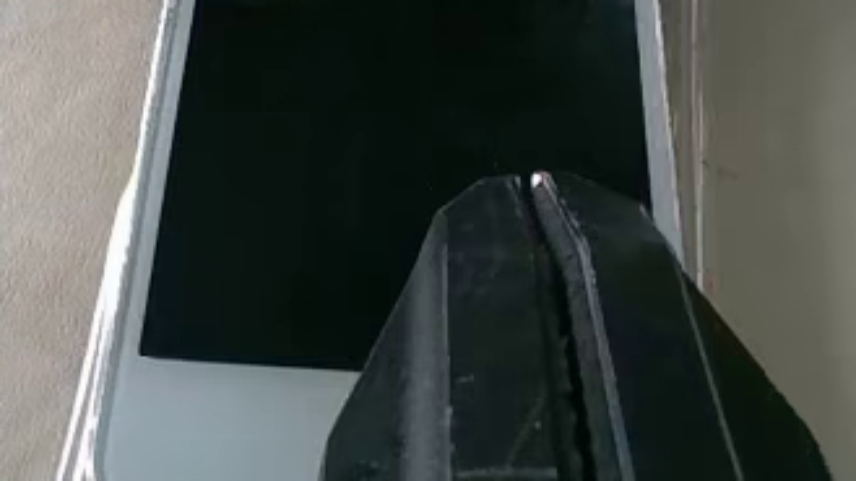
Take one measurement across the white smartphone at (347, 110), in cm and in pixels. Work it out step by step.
Actual size ≈ 5.7 cm
Edges: (152, 79), (673, 164)
Apparent size = sqrt((673 - 152)^2 + (164 - 79)^2) = 528 px
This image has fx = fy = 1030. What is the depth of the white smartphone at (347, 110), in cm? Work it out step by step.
Distance = focal length * actual size / apparent size = 1030 * 5.7 / 528 = 11.1 cm
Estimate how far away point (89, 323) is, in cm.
10.8
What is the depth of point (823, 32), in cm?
13.3
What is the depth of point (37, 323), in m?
0.11
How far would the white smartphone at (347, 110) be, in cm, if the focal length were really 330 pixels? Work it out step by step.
Distance = focal length * actual size / apparent size = 330 * 5.7 / 528 = 3.6 cm
